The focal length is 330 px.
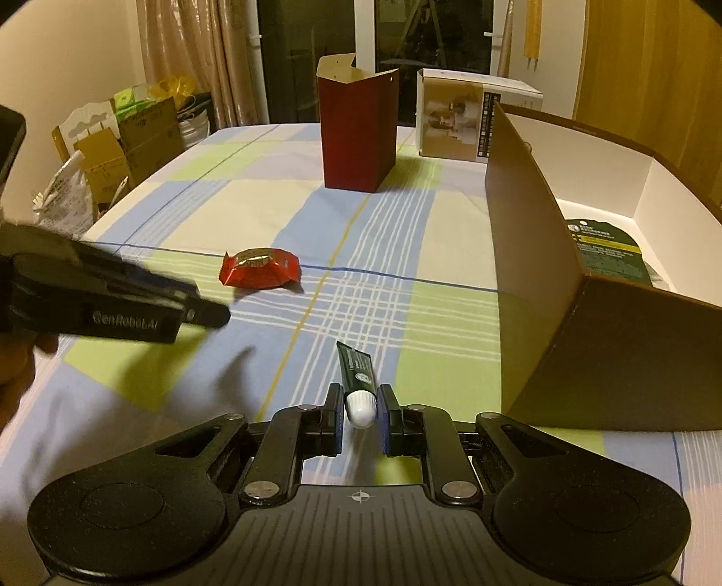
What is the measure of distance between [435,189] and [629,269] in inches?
9.90

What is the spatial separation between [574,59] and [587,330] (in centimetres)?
67.9

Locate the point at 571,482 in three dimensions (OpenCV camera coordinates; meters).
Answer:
(0.043, 0.035, 0.052)

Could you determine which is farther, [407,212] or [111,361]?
[407,212]

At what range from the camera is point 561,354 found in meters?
0.132

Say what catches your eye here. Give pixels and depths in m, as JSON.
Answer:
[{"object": "red snack packet", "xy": [259, 268], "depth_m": 0.263}, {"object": "tall dark red open carton", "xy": [358, 131], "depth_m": 0.339}, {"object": "brown container box", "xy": [523, 235], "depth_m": 0.199}, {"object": "dark green tube", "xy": [356, 374], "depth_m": 0.142}, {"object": "white printed box", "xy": [455, 122], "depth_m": 0.426}, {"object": "dark green packet", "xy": [604, 253], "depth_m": 0.240}]

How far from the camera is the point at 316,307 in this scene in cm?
26.2

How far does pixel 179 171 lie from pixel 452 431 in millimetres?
613

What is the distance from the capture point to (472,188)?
0.401 m

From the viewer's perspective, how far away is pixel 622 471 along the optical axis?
51 mm

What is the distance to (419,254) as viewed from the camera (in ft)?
1.003

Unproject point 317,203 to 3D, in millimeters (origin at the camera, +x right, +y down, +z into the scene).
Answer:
(-51, -126, 379)

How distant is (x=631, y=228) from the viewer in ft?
1.129

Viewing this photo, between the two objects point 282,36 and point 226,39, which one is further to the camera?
point 282,36

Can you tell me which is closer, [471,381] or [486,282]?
[471,381]

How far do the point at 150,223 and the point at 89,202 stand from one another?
83.5 cm

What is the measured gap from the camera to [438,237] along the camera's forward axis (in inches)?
12.78

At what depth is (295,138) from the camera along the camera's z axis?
565mm
